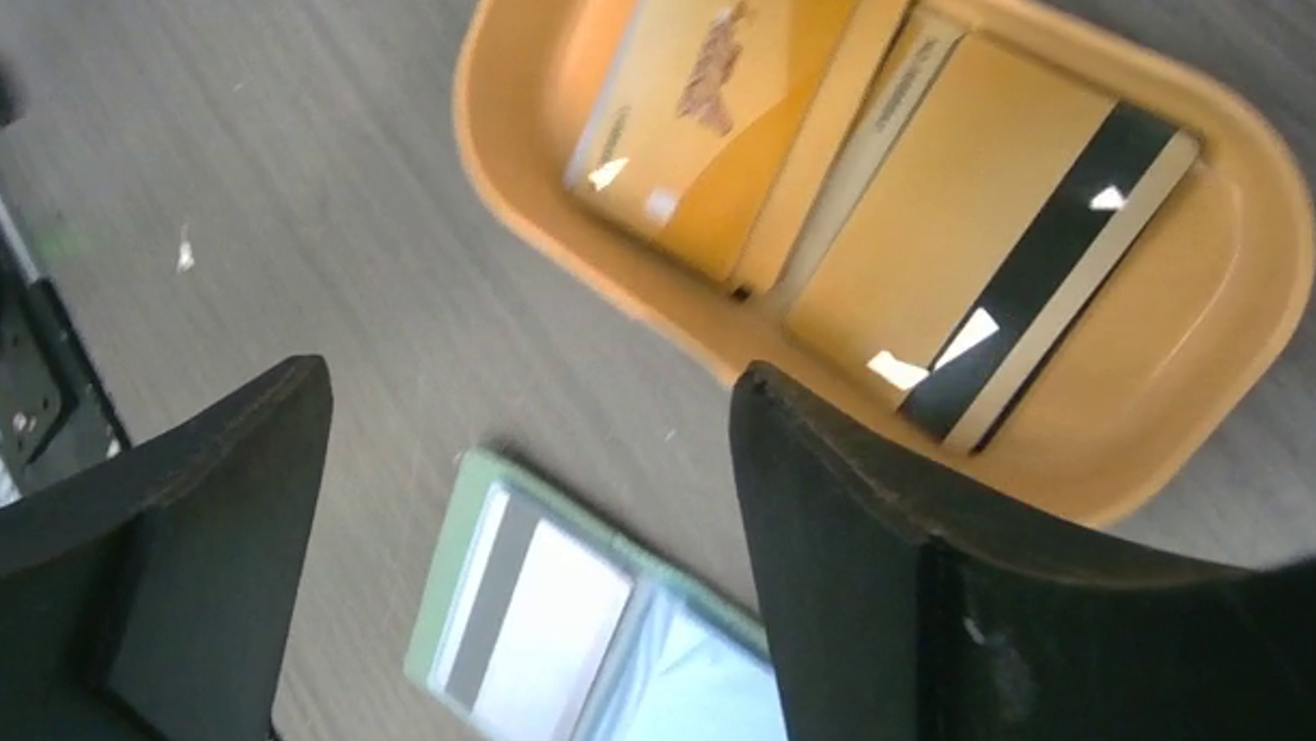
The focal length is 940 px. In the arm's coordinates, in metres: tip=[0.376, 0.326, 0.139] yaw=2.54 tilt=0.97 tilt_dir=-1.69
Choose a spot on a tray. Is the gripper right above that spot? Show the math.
Tray: at (1179, 339)
Going straight down, the gripper lands at: (770, 313)
Gap right in the image ≈ 0.089 m
Gap up in the image ≈ -0.001 m
Image right, in the arm's axes = (cos(yaw), sin(yaw)) = (cos(2.54), sin(2.54)) = (-0.824, 0.566)
Image up, in the arm's axes = (-sin(yaw), cos(yaw)) = (-0.566, -0.824)
Move = gap right × image right + gap up × image up = 0.089 × (-0.824, 0.566) + (-0.001) × (-0.566, -0.824) = (-0.073, 0.051) m
Target = tip + move = (0.376, 0.326) + (-0.073, 0.051) = (0.303, 0.377) m
Length of the move = √((-0.073)² + 0.051²) = 0.089 m
Lined up (within 0.02 m)? 0.089 ≥ 0.02, so no
